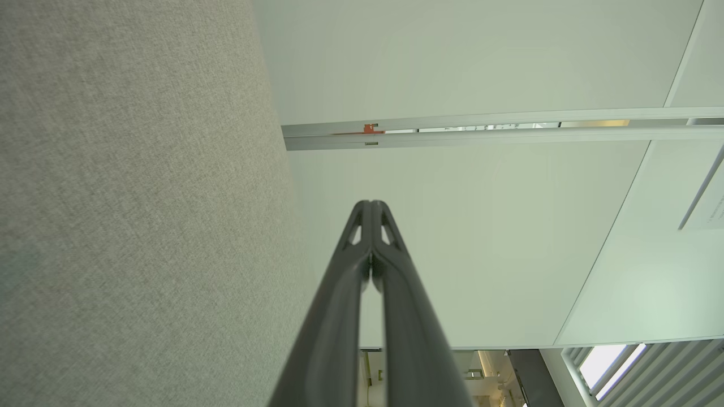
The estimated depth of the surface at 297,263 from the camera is 453 mm.
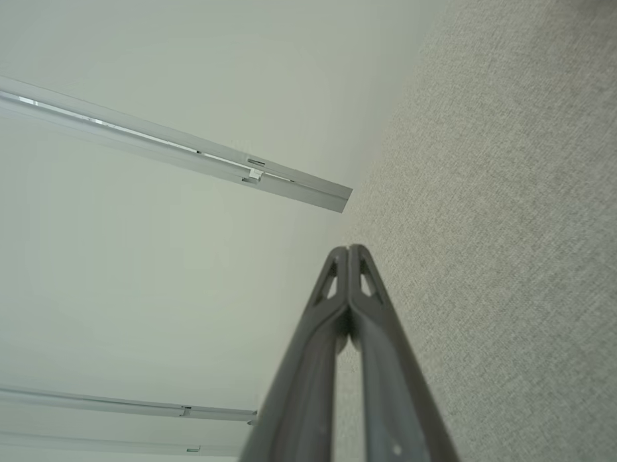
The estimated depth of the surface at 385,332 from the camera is 66 mm.
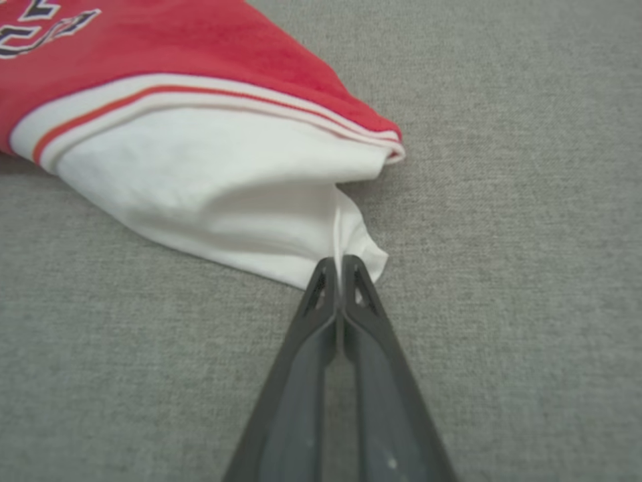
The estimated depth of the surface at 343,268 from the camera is 93 mm.
